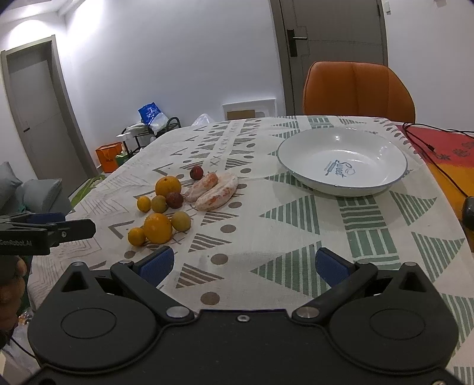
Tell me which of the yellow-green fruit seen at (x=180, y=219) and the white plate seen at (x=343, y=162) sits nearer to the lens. yellow-green fruit
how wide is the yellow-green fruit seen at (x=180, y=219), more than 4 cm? No.
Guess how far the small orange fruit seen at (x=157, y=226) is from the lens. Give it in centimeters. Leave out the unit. 25.4
